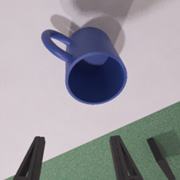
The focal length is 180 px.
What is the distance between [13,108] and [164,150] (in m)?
1.891

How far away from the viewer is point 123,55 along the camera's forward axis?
0.268 m

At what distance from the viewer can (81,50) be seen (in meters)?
0.180

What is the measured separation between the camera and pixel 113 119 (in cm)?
34.4

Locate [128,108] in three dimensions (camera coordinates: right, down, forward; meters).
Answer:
(0.071, 0.034, 0.332)

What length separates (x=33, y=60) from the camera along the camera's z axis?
257 millimetres

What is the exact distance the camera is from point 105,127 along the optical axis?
1.166 ft

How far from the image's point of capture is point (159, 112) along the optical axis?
1.527m

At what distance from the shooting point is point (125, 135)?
166.0cm

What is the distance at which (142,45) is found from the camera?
0.262 meters

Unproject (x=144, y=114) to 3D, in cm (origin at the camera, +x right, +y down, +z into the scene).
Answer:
(10.4, 4.8, 34.6)

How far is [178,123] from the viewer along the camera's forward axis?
162.9 centimetres

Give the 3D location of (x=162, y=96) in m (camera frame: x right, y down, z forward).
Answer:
(0.129, 0.011, 0.323)
